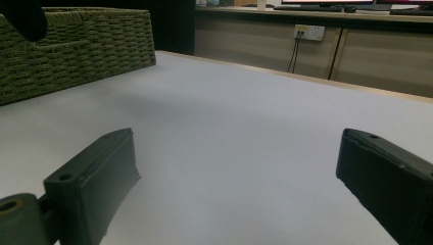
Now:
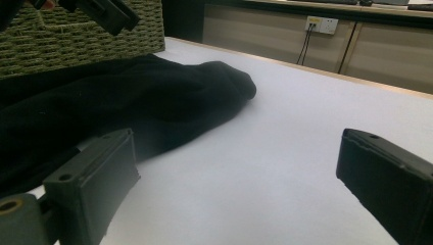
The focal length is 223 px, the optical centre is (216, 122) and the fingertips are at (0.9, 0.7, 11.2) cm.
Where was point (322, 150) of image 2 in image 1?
[315, 153]
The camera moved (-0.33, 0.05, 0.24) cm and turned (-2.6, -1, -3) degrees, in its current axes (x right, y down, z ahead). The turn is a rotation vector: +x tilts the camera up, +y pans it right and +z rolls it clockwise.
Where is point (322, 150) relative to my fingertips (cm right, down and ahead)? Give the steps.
Same point in image 1: (315, 153)
Lens distortion: small
Without the rotation = (315, 153) rotated by (2.6, 1, 3) degrees = (318, 148)
Parallax in x = 318 - 322 = -4 px, too small to triangulate
Estimated depth ≈ 22.8 cm
Right of the camera = (x - centre x) × depth / focal length = (322 - 216) × 22.8 / 223 = 10.8 cm
Down from the camera = (y - centre y) × depth / focal length = (150 - 122) × 22.8 / 223 = 2.9 cm
From the fingertips = (right, down, depth) - fingertips = (10.8, 2.9, 22.8) - (0.9, 0.7, 11.2) = (9.9, 2.2, 11.6) cm
Would the fingertips close on that exact spot? no
